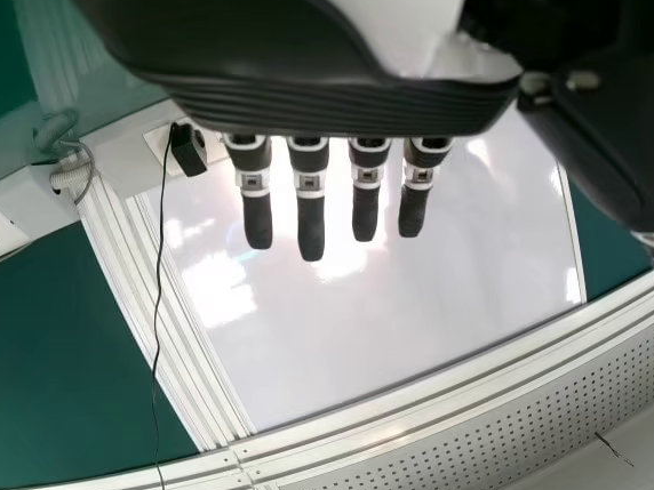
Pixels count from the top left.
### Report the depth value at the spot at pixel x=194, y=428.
Approx. 66.7cm

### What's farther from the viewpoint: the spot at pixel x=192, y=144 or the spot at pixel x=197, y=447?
The spot at pixel x=197, y=447

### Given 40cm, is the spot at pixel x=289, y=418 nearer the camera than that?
Nope

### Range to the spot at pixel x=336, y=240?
Approx. 60.9cm

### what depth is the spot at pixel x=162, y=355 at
Approx. 63.0cm

